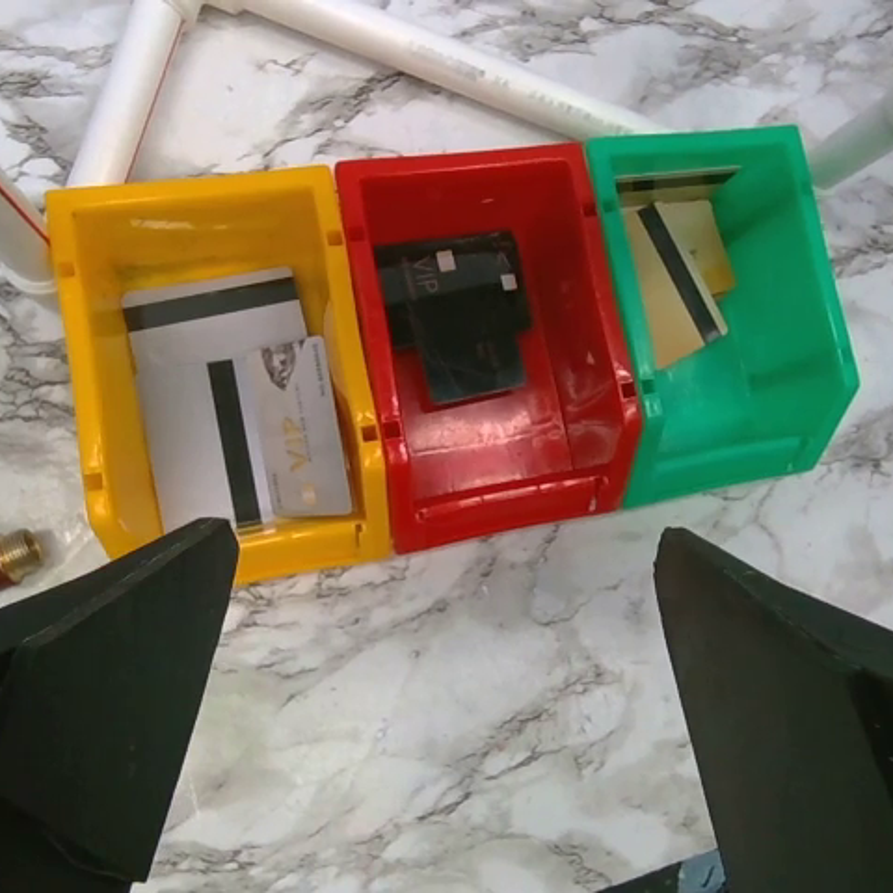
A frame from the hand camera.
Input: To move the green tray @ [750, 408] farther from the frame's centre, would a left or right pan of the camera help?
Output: Left.
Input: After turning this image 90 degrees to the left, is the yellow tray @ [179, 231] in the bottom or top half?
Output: Bottom.
